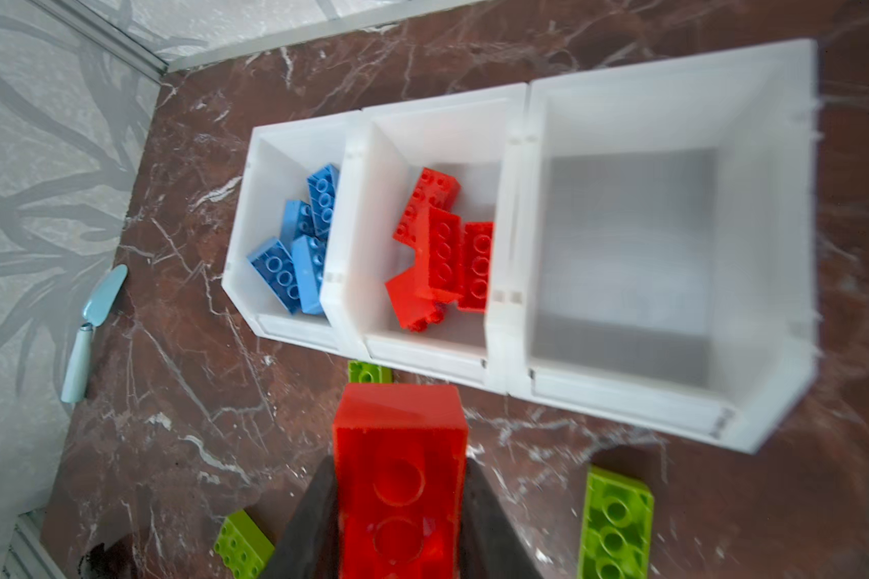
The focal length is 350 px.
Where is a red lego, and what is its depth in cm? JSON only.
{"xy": [398, 426], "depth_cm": 7.6}
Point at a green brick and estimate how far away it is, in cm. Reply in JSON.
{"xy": [364, 373], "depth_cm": 29.3}
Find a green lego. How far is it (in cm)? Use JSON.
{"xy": [617, 524], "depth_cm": 20.1}
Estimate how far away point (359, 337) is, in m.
0.267
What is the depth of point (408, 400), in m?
0.085
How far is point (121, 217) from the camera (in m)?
0.618
